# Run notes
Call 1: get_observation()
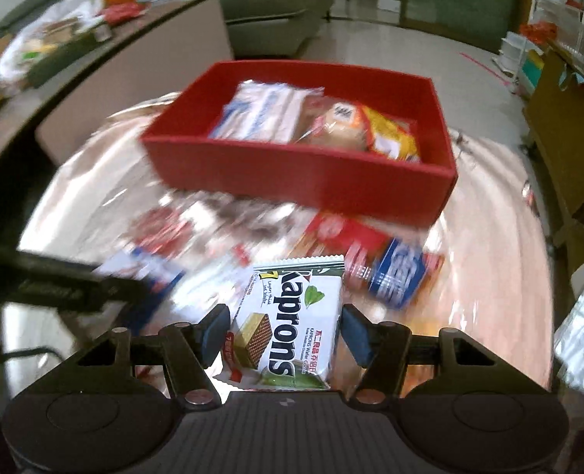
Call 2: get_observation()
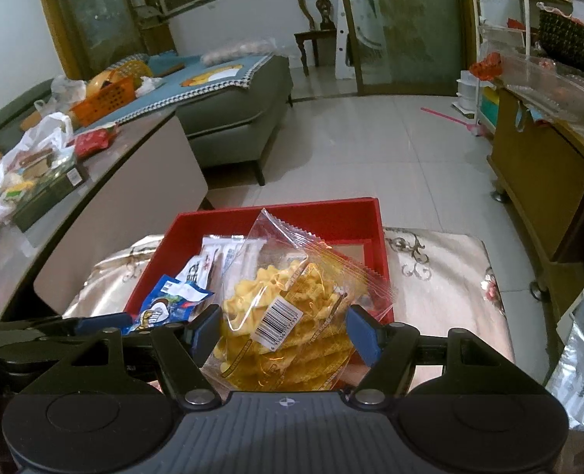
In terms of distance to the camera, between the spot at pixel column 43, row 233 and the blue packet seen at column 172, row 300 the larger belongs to the spot at pixel column 43, row 233.
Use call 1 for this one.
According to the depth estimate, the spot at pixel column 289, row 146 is 21.0 cm from the camera.
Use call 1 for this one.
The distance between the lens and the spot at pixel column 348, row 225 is 23.9 cm.
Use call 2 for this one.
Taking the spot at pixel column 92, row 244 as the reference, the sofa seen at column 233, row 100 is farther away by 32.7 cm.
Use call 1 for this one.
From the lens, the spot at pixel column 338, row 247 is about 22.0 cm away.
